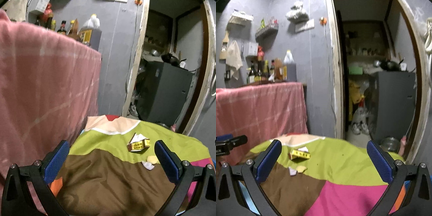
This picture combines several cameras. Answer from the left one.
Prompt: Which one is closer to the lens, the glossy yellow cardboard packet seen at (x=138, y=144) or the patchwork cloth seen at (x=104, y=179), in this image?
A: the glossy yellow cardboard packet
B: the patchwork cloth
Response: B: the patchwork cloth

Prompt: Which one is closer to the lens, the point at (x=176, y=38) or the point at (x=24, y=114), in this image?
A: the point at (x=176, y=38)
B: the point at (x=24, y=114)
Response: B: the point at (x=24, y=114)

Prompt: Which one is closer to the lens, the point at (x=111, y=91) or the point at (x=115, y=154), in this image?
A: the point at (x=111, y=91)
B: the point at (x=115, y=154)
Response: B: the point at (x=115, y=154)

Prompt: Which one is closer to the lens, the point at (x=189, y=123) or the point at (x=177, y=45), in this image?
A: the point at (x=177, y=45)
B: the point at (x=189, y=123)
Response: B: the point at (x=189, y=123)

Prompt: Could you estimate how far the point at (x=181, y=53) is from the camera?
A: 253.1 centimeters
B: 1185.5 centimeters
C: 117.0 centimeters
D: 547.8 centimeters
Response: C: 117.0 centimeters

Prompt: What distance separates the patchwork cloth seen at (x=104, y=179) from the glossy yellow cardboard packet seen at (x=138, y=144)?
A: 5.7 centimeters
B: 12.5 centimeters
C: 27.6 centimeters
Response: B: 12.5 centimeters

